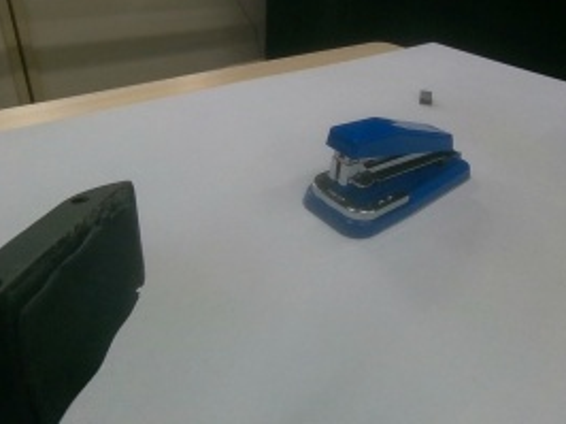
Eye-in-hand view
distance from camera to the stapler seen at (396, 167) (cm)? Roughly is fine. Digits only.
31
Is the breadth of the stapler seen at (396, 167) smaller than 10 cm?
Yes.
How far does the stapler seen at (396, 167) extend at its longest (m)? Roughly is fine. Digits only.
0.11
